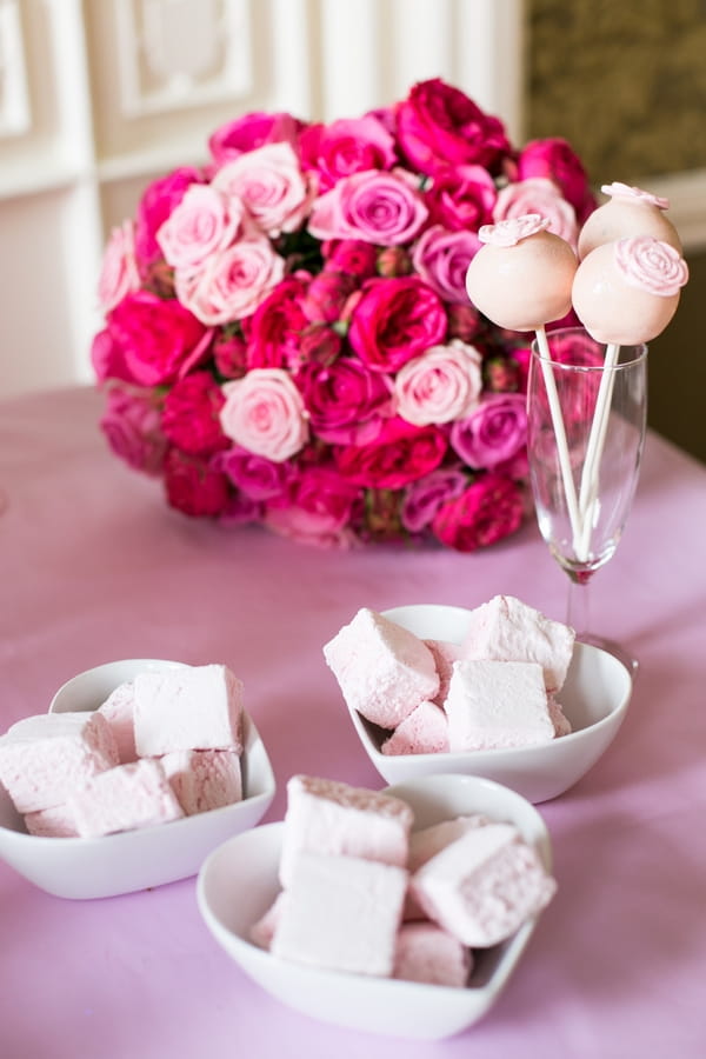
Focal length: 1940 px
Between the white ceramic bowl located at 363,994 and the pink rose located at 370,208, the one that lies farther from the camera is the pink rose.
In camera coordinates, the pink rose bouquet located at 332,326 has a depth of 1024 mm.
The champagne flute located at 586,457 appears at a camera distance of 904 mm.
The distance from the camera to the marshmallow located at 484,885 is 721 mm.
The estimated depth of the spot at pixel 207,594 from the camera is 1045 mm.
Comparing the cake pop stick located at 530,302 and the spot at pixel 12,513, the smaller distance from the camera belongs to the cake pop stick located at 530,302.
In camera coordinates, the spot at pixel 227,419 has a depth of 1049 mm.
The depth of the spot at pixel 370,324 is 999 mm.
